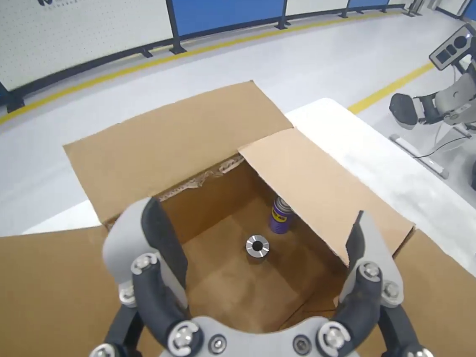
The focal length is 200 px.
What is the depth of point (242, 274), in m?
0.36
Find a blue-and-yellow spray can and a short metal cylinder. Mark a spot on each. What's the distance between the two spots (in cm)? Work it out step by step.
Blue-and-yellow spray can: pixel (281, 216), depth ~ 33.3 cm
Short metal cylinder: pixel (257, 246), depth ~ 34.3 cm
Gap across the image ~ 6.6 cm
Depth gap = 34.3 - 33.3 = 1.0 cm
Total distance = sqrt(gap across the image**2 + depth gap**2) = sqrt(6.6**2 + 1.0**2) = 6.7 cm
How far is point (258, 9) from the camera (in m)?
2.15
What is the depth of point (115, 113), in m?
1.42
